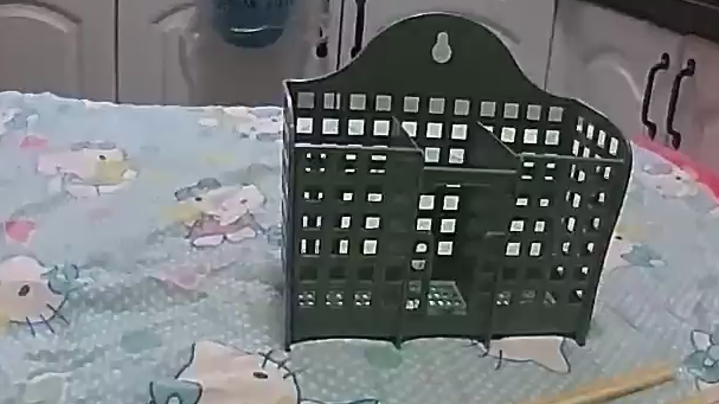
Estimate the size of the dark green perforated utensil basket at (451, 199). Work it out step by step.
Actual span ≈ 17.5 cm
Edges: (456, 16), (458, 335)
Apparent span = √((458 − 456)² + (335 − 16)²) = 319 px
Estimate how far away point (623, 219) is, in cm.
56.0
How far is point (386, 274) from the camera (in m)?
0.367
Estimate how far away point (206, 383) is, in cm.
33.5
